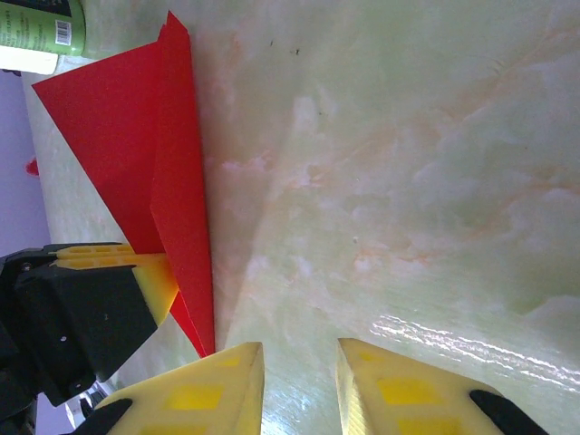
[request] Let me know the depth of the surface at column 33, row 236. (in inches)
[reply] 24.2 inches
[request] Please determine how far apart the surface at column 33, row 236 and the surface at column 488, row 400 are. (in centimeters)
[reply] 73.8 centimeters
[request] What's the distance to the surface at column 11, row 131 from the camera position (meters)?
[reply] 0.590 meters
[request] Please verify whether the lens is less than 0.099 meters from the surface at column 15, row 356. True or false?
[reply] false
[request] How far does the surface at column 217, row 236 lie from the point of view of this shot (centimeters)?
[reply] 20.9 centimeters
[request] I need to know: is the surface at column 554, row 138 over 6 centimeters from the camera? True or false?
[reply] true
